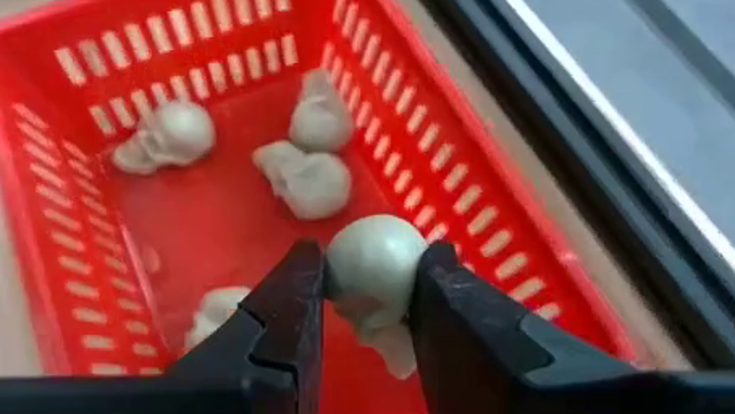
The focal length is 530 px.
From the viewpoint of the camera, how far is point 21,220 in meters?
0.115

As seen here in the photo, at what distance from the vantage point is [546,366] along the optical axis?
0.209 feet

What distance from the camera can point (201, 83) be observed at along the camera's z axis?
180mm

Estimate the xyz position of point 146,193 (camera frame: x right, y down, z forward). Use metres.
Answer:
(-0.076, -0.005, 0.176)

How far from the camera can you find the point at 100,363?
0.119m

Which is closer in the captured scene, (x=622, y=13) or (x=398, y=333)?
(x=398, y=333)

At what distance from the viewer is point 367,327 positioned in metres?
0.107

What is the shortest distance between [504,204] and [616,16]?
1313 mm

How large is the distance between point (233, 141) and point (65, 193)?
62 mm

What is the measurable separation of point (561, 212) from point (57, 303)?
16.1 cm

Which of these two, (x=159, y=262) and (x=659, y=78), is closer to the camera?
(x=159, y=262)

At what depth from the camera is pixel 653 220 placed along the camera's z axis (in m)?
0.182

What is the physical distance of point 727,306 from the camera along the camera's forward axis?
171mm

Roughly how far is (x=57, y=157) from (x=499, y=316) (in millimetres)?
134

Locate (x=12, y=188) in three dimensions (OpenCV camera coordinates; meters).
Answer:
(-0.084, -0.004, 0.117)

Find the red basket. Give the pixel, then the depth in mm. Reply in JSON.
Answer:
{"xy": [42, 172], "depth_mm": 134}

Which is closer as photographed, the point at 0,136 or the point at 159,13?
the point at 0,136

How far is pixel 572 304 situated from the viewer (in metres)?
0.128

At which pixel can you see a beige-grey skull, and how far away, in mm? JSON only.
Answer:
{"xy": [372, 270], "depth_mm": 98}
